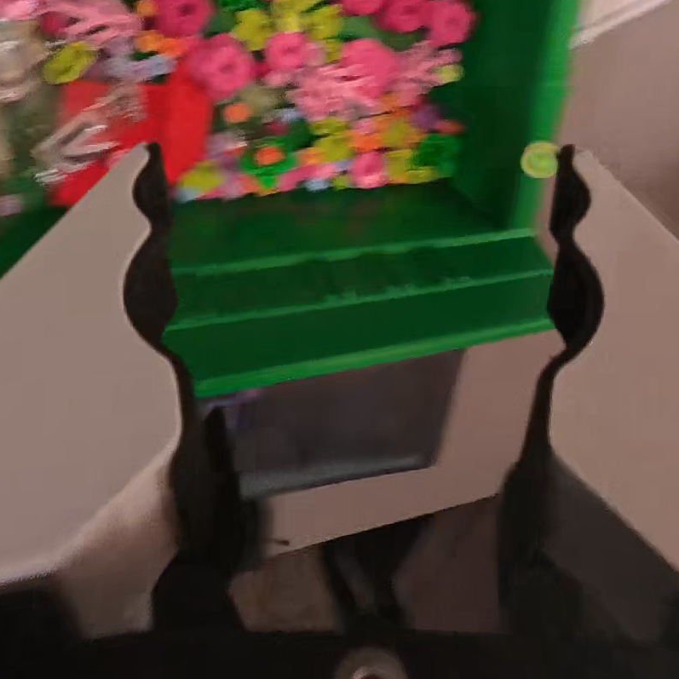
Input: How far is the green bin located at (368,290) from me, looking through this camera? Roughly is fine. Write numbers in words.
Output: twenty-four centimetres
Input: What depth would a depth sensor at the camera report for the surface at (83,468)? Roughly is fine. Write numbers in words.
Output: seven centimetres
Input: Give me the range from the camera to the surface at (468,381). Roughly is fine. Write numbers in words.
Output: forty-one centimetres
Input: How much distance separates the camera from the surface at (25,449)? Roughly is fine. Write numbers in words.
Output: eight centimetres
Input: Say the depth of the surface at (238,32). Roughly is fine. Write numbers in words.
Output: twenty-three centimetres
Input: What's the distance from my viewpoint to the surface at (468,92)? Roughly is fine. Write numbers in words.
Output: twenty-eight centimetres
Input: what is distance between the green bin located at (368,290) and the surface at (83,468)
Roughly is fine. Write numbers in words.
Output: seventeen centimetres
